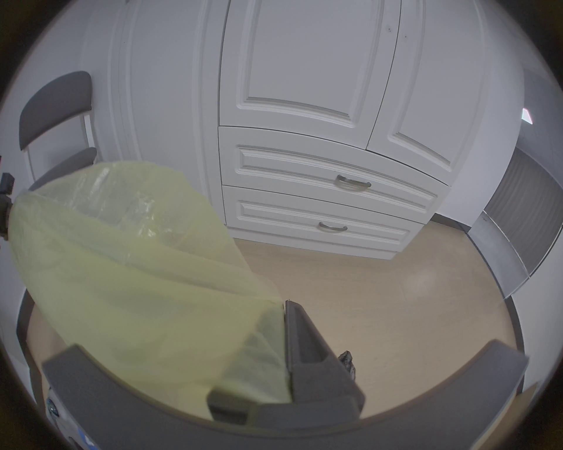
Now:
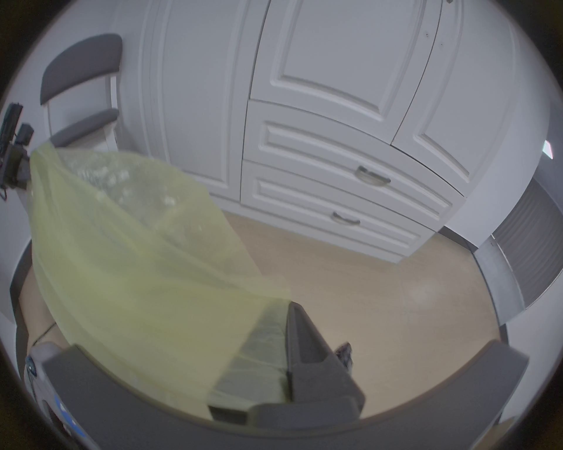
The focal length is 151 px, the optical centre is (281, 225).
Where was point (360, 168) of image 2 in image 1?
[338, 177]
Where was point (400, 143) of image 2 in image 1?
[376, 146]
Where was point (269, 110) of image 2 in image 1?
[240, 133]
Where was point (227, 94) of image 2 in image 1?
[197, 123]
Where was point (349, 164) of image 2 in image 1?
[327, 175]
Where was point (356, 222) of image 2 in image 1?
[343, 228]
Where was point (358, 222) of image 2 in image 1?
[345, 228]
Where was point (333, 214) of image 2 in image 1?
[319, 224]
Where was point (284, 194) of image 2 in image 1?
[268, 213]
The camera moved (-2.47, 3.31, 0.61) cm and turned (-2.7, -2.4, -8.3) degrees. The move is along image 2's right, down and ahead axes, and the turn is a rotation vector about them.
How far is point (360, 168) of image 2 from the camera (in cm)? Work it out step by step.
Match in image 1: (338, 177)
Lens distortion: too large to triangulate
Depth ≈ 38.3 cm
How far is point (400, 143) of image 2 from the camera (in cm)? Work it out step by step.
Match in image 1: (376, 146)
Lens distortion: too large to triangulate
Depth ≈ 30.8 cm
